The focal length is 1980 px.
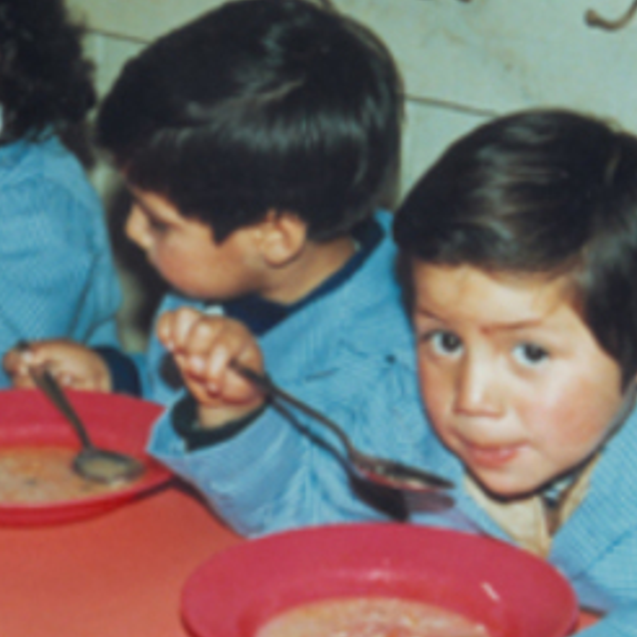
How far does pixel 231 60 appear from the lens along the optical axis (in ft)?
6.41

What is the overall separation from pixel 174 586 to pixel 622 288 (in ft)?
1.41

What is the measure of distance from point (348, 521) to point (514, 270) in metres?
0.29

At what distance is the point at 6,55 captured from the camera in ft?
7.66

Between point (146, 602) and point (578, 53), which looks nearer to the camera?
point (146, 602)

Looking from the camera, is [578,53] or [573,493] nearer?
[573,493]

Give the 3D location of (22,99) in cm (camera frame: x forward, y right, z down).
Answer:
(236, -35, -26)

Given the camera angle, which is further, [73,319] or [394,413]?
[73,319]

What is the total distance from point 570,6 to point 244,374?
2.69ft

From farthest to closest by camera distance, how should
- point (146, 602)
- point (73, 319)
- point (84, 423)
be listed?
point (73, 319) > point (84, 423) > point (146, 602)

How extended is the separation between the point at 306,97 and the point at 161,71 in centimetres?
15

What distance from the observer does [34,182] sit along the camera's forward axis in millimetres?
2316

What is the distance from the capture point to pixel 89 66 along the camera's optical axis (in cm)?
249

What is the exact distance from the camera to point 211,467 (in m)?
1.69

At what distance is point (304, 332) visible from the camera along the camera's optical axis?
6.49ft

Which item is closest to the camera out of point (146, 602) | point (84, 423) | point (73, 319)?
point (146, 602)

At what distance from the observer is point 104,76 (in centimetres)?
295

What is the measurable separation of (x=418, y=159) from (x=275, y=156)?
638 mm

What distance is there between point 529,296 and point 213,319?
0.31m

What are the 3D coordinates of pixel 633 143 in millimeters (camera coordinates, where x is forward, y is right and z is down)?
(1656, 261, -145)

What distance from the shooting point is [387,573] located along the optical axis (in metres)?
1.59

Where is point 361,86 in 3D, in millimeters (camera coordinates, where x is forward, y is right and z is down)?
(2011, 43, -235)

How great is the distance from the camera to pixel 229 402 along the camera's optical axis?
173 cm
